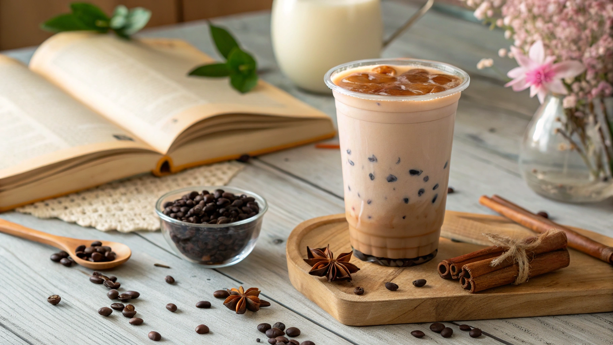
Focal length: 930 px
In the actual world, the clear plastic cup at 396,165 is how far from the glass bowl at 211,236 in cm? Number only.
12.7
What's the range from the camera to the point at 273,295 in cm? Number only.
58.2
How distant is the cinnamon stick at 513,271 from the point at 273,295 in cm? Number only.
14.7
